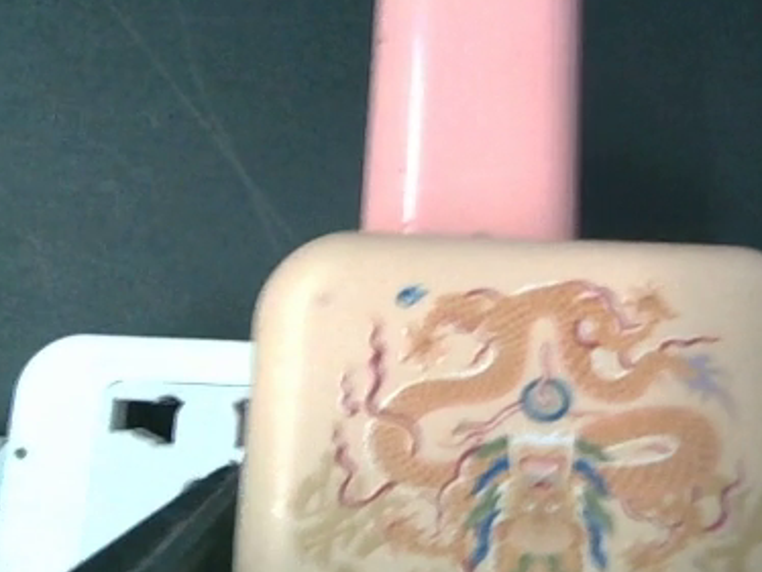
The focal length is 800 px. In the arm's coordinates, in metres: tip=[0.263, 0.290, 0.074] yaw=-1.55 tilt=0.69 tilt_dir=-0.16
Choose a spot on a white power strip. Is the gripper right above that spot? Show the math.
White power strip: at (123, 420)
Going straight down, the gripper lands at: (524, 505)
Gap right in the picture ≈ -0.061 m
Gap up in the picture ≈ 0.009 m
Picture right, in the arm's axes = (cos(yaw), sin(yaw)) = (cos(-1.55), sin(-1.55)) = (0.021, -1.000)
Picture up, in the arm's axes = (-sin(yaw), cos(yaw)) = (1.000, 0.021)
Move = gap right × picture right + gap up × picture up = -0.061 × (0.021, -1.000) + 0.009 × (1.000, 0.021) = (0.008, 0.061) m
Goal = tip + move = (0.263, 0.290) + (0.008, 0.061) = (0.271, 0.351) m
Length of the move = √(0.008² + 0.061²) = 0.062 m
Lined up (within 0.02 m)? 0.062 ≥ 0.02, so no
